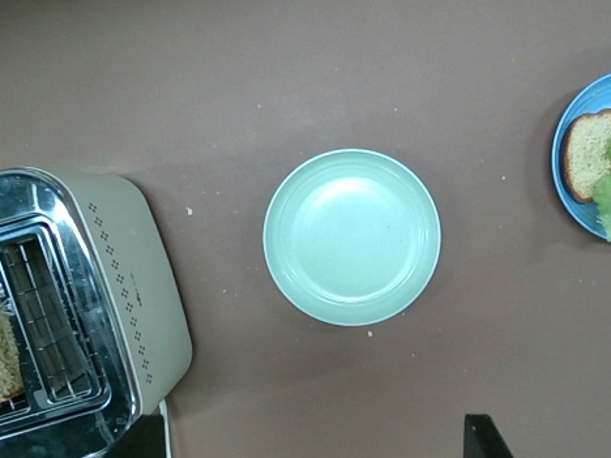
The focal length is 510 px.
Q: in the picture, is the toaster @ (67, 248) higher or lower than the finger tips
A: higher
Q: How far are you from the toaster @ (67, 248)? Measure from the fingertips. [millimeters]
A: 327
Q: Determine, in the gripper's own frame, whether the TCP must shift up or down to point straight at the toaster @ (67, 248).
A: up
